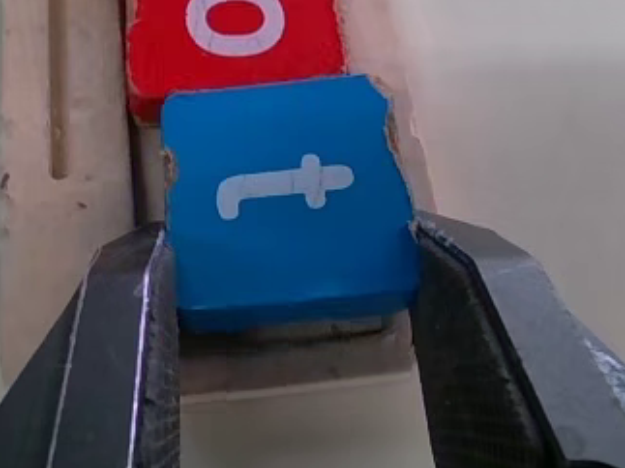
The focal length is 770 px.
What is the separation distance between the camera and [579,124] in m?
0.124

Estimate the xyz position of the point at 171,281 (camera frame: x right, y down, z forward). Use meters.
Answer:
(-0.017, 0.006, 0.089)

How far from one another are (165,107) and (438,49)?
49mm

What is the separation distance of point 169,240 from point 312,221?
0.018 meters

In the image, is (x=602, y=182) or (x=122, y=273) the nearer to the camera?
(x=122, y=273)

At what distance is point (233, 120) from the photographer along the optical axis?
100 millimetres

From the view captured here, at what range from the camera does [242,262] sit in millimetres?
93

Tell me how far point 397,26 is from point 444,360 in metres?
0.064

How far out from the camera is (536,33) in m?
0.129

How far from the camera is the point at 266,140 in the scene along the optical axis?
0.327ft

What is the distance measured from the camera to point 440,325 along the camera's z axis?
86 mm

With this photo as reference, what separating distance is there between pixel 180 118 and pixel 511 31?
6.1 cm

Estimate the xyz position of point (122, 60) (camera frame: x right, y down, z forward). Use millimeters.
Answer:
(-29, -27, 115)

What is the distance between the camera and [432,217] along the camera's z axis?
0.098 meters

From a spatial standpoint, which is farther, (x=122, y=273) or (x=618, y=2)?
(x=618, y=2)

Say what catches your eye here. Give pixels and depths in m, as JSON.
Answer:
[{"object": "wooden tray", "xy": [28, 122], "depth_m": 0.109}]

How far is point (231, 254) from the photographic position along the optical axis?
9.3cm
